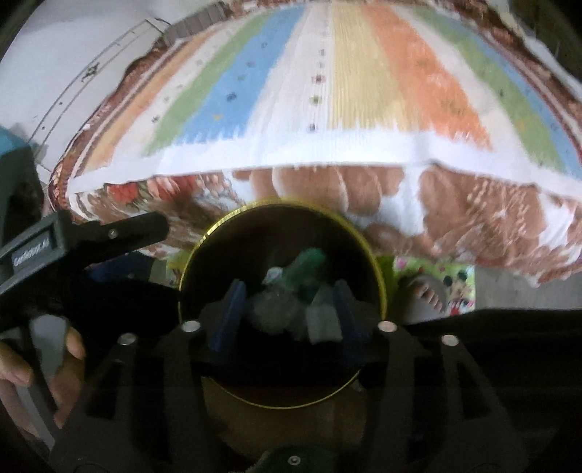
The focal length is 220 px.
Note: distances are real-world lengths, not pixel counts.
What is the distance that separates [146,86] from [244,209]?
2.217 ft

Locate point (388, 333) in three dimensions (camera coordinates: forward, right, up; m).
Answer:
(0.073, 0.038, -0.039)

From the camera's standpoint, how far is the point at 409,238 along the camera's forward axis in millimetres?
250

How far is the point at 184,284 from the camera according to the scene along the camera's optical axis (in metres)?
0.263

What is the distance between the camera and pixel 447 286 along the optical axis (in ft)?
1.303

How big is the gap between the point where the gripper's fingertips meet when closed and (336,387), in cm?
14.4

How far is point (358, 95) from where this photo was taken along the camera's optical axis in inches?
9.46

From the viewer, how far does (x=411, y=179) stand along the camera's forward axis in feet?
0.664

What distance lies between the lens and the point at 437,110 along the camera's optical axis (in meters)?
0.209

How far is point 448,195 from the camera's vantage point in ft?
0.637

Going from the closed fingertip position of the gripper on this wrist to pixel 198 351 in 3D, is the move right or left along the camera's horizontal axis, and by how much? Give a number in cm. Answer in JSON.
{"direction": "left", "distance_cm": 3.4}

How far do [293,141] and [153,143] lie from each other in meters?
0.263

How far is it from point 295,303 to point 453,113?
0.379m

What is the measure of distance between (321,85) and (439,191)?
0.686ft

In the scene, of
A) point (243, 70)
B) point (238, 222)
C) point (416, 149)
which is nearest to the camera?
point (416, 149)

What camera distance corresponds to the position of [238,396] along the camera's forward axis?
19.9 centimetres

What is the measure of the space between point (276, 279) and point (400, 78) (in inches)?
16.26

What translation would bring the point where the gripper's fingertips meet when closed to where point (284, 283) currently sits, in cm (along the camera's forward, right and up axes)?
(26.8, -0.9, -6.0)

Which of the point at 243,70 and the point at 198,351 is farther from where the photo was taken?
the point at 243,70

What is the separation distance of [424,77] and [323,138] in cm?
22.9

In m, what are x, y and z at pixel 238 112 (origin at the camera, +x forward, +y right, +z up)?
(0.281, -0.071, 0.167)

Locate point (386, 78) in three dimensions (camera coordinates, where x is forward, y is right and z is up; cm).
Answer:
(24.9, 14.3, 22.2)

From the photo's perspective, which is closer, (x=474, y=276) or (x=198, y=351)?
(x=198, y=351)

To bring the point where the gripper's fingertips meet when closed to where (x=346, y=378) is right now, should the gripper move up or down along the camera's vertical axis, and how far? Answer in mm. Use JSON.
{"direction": "down", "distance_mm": 116}

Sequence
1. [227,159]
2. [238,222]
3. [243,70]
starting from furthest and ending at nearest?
[243,70] → [238,222] → [227,159]

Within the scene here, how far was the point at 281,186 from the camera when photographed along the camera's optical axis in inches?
9.84
